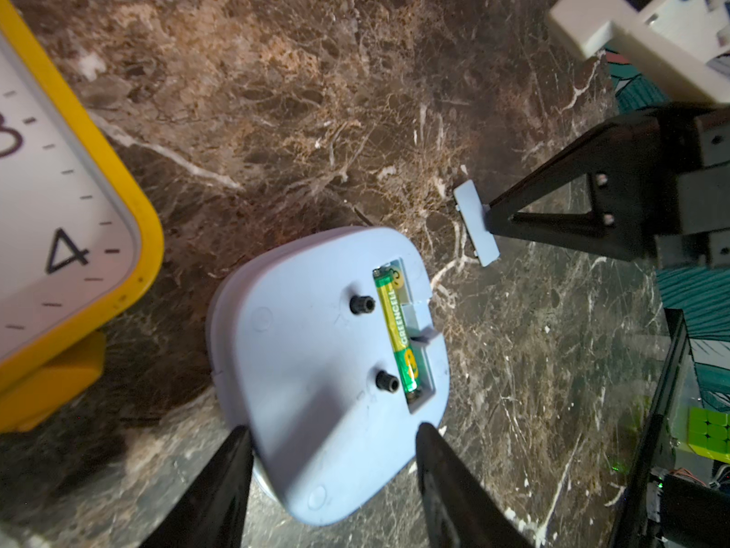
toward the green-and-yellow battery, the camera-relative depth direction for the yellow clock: farther
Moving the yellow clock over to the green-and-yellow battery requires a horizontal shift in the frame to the right.
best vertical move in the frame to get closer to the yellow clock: up
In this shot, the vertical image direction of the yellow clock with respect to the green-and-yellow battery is up.
